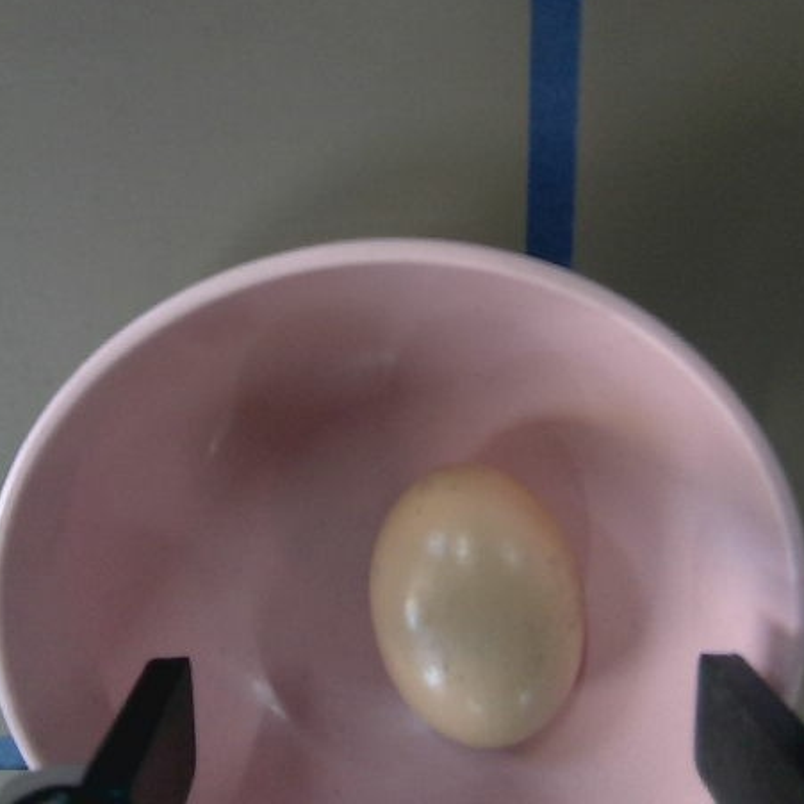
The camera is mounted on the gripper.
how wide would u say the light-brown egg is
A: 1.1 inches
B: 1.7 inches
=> B
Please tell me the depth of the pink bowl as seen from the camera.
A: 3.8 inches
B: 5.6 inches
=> B
